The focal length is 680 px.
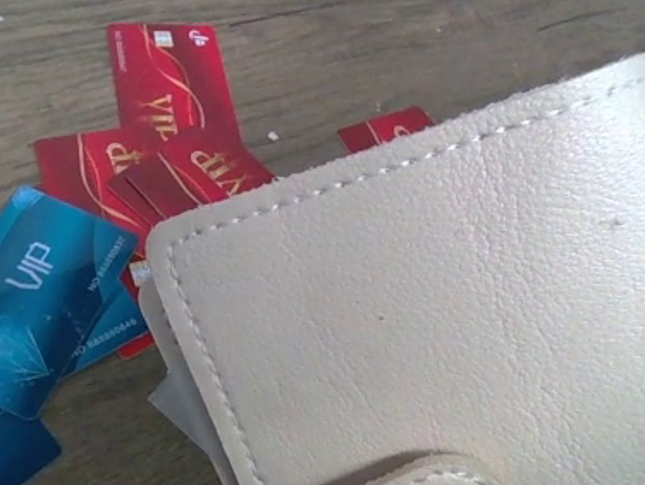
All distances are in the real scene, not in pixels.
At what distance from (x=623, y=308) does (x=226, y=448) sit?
0.056 metres

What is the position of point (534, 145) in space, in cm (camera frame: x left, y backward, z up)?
(-2.5, -8.6, 1.2)

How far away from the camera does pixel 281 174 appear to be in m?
0.309

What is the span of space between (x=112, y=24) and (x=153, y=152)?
8.3cm

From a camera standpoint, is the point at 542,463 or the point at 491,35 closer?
the point at 542,463

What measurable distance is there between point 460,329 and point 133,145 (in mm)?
236

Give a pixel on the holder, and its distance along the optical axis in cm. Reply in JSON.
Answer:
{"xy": [475, 291], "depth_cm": 8.9}

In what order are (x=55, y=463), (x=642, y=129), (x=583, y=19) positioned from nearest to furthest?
(x=642, y=129) < (x=55, y=463) < (x=583, y=19)

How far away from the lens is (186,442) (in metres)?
0.230

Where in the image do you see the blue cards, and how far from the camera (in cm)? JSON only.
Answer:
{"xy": [11, 308], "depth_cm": 23.7}

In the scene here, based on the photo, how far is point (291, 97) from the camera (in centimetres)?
34.0

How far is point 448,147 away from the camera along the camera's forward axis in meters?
0.087

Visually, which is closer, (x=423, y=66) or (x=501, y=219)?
(x=501, y=219)

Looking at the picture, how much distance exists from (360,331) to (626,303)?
33 millimetres

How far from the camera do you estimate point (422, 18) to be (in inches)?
15.91

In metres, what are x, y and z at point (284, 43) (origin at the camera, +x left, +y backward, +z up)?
(0.021, -0.360, 0.103)

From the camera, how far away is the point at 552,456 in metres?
0.091

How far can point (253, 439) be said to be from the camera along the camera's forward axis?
0.306 feet

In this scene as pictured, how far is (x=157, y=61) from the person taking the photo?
328mm
